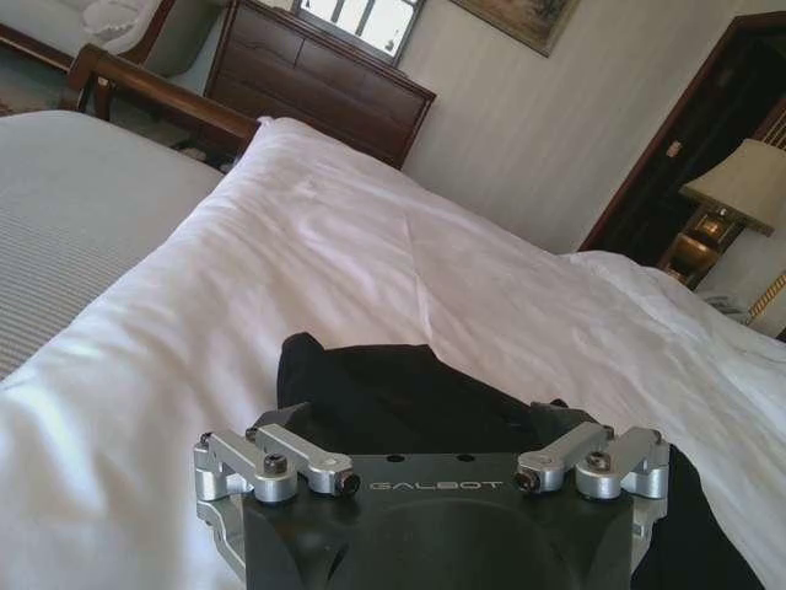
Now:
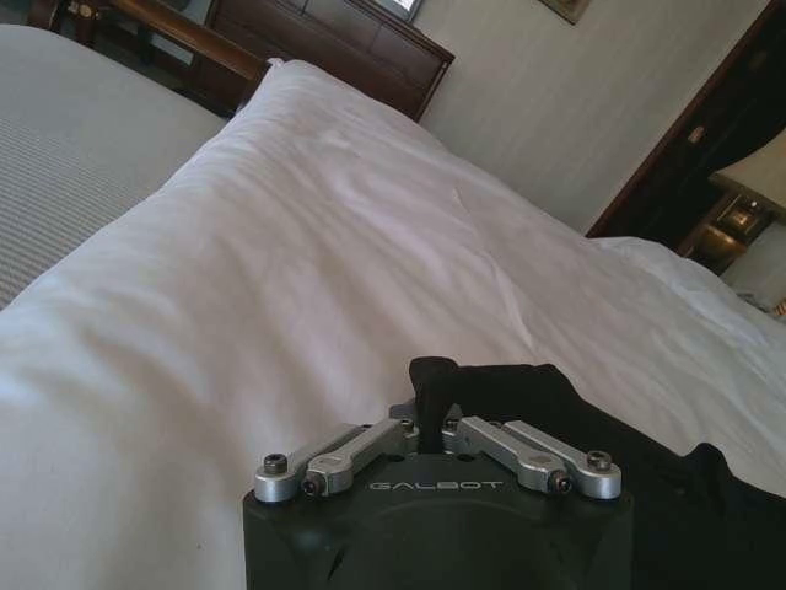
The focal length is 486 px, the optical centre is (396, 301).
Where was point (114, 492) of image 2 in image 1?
[141, 394]
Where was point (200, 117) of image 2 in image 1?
[198, 172]
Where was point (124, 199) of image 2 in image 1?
[140, 248]
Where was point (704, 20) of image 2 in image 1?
[670, 44]
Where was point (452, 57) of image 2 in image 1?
[433, 95]
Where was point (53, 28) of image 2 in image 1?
[79, 108]
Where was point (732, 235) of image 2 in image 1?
[705, 243]
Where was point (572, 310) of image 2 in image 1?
[490, 313]
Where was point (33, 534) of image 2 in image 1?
[107, 405]
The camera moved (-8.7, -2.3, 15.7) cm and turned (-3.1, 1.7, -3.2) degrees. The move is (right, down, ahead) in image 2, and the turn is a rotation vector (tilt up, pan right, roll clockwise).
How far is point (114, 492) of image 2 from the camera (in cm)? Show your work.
Same point in image 1: (141, 394)
Lens distortion: small
Corrected for the turn = (141, 394) rotated by (3.1, -1.7, 3.2) degrees = (120, 353)
Shift in y = 353 − 492 = -139 px
Pixels from centre = 353 − 301 = 52 px
Depth = (focal length × move down − pixels from centre × move ahead) / shift = (486 × (-2.3) − 52 × 15.7) / (-139) = (-1117.8 − 816.4) / (-139) = -1934.2 / (-139) = 13.9 cm
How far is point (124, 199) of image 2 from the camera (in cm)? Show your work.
Same point in image 1: (140, 248)
Lens distortion: small
Corrected for the turn = (140, 248) rotated by (3.1, -1.7, 3.2) degrees = (123, 205)
Shift in y = 205 − 199 = 6 px, too small to triangulate
Depth ≈ 60.8 cm
